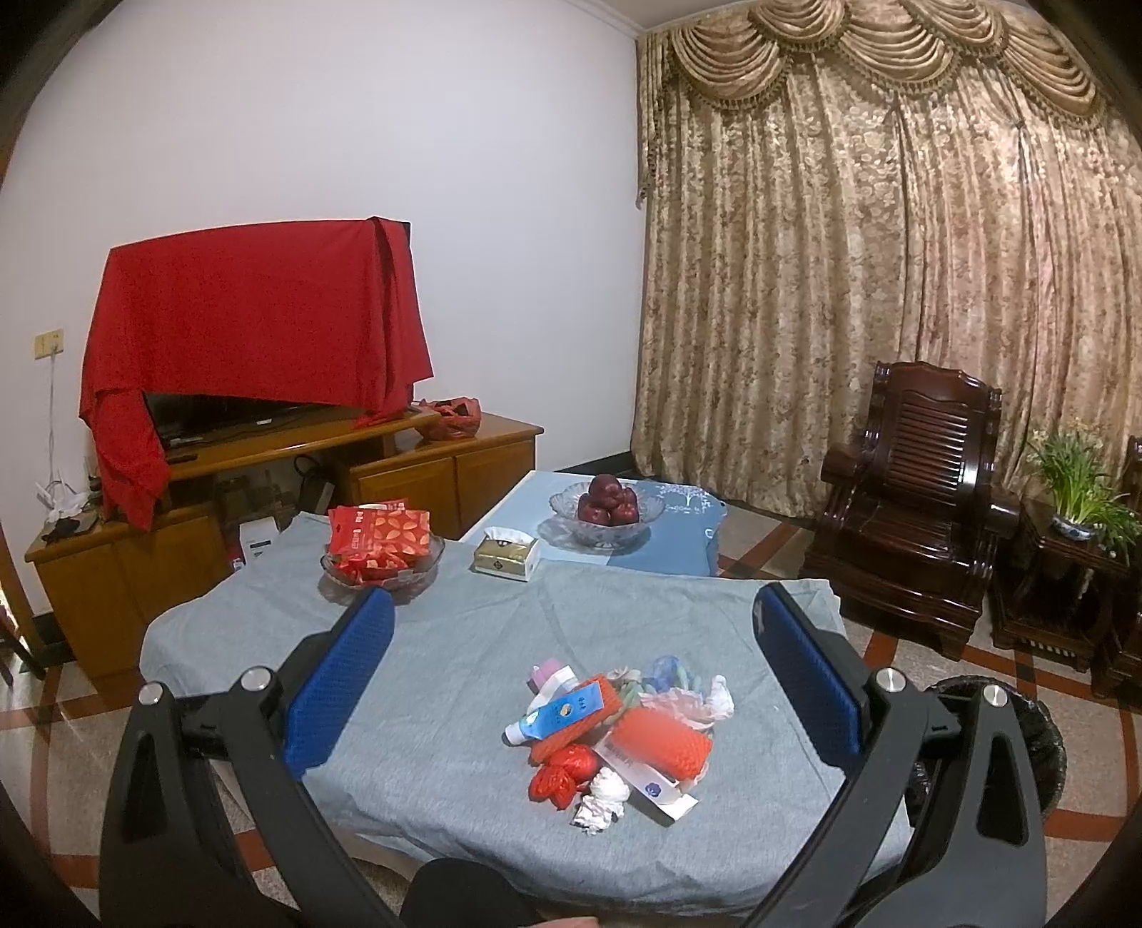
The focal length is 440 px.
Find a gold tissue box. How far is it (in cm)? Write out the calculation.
Position in the image: (505, 555)
Endpoints: (499, 576), (510, 529)
Apparent size = sqrt((510 - 499)**2 + (576 - 529)**2) = 48 px
Actual size ~ 9.5 cm
Distance from the camera = focal length * actual size / apparent size = 440 * 9.5 / 48 = 87.1 cm
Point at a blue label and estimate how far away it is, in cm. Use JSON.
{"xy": [550, 718], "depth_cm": 45.8}
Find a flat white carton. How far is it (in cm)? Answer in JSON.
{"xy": [647, 782], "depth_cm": 36.5}
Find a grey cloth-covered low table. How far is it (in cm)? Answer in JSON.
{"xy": [457, 643], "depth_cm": 64.0}
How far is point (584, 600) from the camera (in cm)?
76.4
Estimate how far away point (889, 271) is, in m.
1.594
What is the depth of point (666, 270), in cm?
255.2
